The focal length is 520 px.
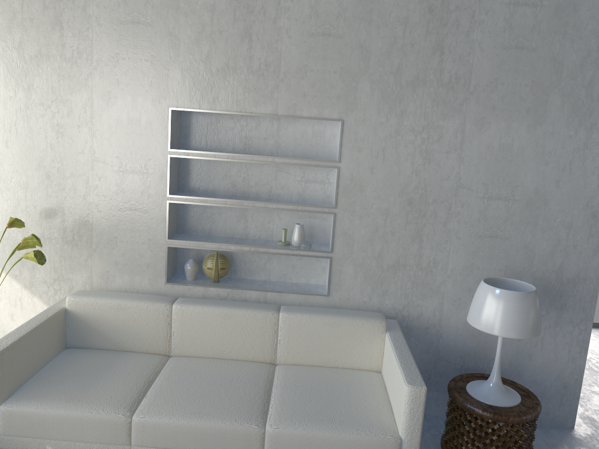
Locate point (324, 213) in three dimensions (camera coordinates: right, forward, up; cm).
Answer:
(14, 286, 6)

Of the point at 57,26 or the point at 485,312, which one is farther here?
the point at 57,26

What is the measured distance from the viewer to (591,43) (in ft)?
8.75

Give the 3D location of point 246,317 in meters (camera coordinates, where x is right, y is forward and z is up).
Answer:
(-0.28, 2.72, -0.49)

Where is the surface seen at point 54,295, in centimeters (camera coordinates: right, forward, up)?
(-141, 299, -41)

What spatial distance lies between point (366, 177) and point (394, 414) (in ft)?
3.98

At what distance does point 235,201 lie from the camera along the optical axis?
286 cm

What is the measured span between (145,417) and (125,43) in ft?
6.14

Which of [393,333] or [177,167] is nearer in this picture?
[393,333]

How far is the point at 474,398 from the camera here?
259 centimetres

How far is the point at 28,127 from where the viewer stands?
2.82 m

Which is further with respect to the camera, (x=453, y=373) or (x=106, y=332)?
(x=453, y=373)

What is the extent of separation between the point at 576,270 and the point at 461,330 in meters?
0.71

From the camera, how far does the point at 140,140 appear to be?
2818 millimetres

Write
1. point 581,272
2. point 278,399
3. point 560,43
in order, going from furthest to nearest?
point 581,272, point 560,43, point 278,399

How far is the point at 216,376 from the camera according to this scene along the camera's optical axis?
255 centimetres

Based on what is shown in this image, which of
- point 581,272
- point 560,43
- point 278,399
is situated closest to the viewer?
point 278,399

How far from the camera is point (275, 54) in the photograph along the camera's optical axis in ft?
8.93

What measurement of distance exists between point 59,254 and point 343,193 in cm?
164

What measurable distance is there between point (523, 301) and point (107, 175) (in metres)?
2.24

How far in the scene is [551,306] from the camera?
2.91 m

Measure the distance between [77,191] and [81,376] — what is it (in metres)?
1.02

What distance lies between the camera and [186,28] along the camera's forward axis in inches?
107
